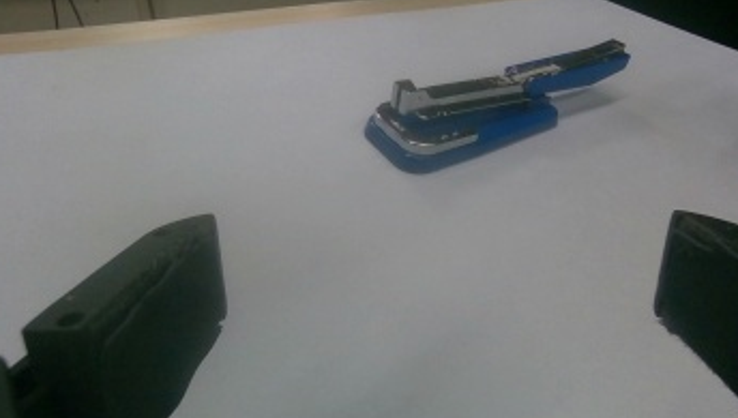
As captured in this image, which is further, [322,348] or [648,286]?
[648,286]

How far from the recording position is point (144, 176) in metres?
0.243

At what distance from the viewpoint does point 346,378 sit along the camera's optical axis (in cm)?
16.8

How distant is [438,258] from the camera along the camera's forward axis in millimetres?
216

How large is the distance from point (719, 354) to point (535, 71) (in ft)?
0.884

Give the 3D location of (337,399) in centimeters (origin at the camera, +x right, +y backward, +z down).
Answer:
(-1.1, -16.2, 6.6)

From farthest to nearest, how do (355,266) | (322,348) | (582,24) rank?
(582,24), (355,266), (322,348)

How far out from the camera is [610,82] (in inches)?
15.11

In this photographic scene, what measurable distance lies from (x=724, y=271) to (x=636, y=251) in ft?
0.587

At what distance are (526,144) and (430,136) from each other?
0.075m

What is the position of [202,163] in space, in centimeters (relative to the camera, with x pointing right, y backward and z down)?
(-8.9, -25.5, -2.4)

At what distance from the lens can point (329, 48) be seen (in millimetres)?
383

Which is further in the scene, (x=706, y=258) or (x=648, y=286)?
(x=648, y=286)

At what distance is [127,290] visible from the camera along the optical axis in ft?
0.217

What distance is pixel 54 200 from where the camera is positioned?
0.224m

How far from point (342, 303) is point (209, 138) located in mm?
140

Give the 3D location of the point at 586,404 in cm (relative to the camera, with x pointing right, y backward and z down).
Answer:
(8.0, -16.7, 7.2)

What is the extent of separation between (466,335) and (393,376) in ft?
0.117

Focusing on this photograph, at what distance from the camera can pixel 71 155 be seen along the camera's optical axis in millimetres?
250

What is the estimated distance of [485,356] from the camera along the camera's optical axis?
179 millimetres

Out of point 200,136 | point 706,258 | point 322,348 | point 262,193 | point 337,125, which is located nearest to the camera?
point 706,258

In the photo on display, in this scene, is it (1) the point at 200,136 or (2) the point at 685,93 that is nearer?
(1) the point at 200,136

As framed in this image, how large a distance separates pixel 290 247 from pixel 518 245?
110 mm
